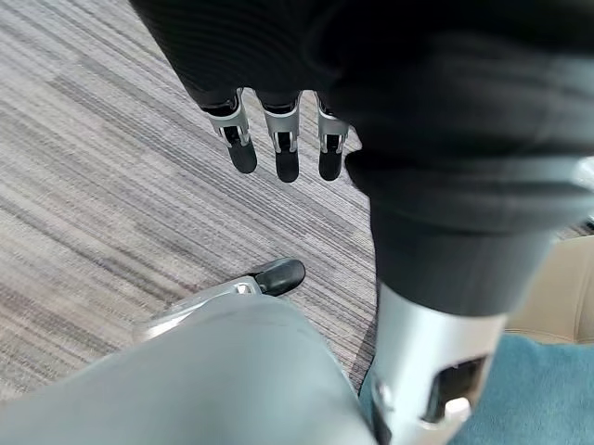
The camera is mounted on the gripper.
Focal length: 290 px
1. In this picture, how far from the camera is the spot at pixel [83, 330]? Round it.
20 in
2. the spot at pixel [497, 305] vs the spot at pixel [45, 206], which is further away
the spot at pixel [45, 206]
3. Order the spot at pixel [69, 369] and the spot at pixel [141, 147] by distance to the camera: which is closest?
the spot at pixel [69, 369]
4. Camera-to-spot at pixel [268, 204] range? Round it.
24 in
